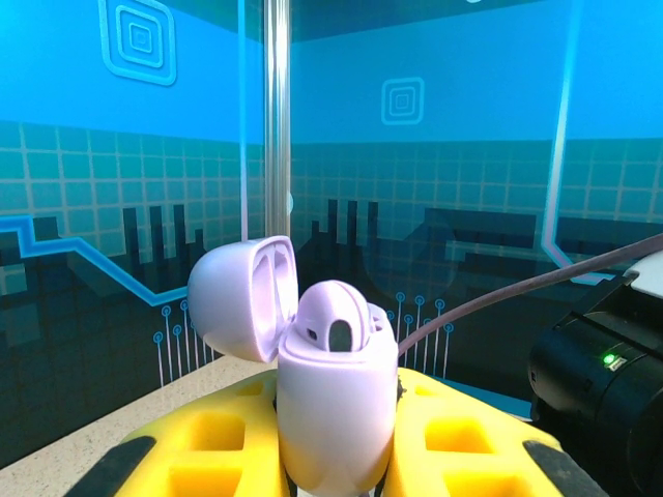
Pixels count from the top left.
The camera sees pixel (530, 182) at a depth of 60.4 centimetres.
Pixel (325, 233) lies at roughly 80.3 centimetres from the camera.
The range from the camera to pixel (603, 432) is 16.0 centimetres.
In this image, the depth of pixel (559, 41) is roughly 55.6 centimetres.
The distance of pixel (210, 368) from pixel (325, 233) is about 33.0 centimetres.
The depth at pixel (244, 444) is 6.3 centimetres.
From the camera's viewpoint, the farther of pixel (620, 389) and pixel (210, 368) is pixel (210, 368).
The real-world distance between pixel (620, 389) and pixel (244, 444) is approximately 16.0 centimetres.
